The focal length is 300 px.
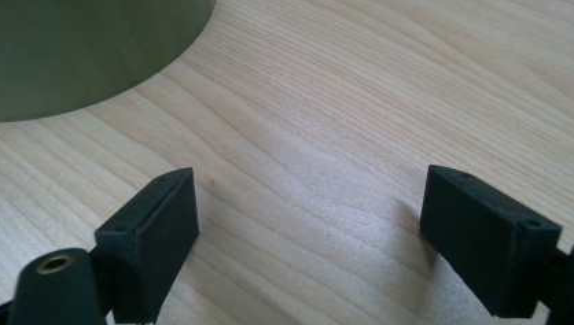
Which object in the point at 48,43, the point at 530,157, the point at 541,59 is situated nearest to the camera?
the point at 48,43

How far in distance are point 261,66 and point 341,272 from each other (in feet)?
0.315

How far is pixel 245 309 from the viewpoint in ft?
0.295

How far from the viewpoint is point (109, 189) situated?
0.358 feet

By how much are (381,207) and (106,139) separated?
0.363ft

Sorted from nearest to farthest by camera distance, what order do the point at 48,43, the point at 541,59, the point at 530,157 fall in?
the point at 48,43
the point at 530,157
the point at 541,59

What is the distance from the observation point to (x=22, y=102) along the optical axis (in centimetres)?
11.5

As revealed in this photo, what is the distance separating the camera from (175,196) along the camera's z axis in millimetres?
74

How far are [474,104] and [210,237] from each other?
12.2 centimetres

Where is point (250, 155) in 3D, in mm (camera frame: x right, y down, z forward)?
(-14, -3, 116)

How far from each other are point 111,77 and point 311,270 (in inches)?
4.35

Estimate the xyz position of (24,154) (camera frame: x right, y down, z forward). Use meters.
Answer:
(-0.104, -0.003, 0.116)

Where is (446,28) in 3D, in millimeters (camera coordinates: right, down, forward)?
(82, -69, 154)

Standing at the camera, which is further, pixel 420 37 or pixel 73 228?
pixel 420 37

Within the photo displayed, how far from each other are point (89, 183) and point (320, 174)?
86 mm

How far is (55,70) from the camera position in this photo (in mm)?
109

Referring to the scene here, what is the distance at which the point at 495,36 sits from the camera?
15.1cm

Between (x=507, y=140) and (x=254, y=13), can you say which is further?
(x=254, y=13)

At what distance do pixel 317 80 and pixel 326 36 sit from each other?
1.20 inches

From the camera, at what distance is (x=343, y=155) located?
11.7cm

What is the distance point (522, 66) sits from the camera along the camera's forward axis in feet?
0.460

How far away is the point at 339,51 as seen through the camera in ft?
0.475
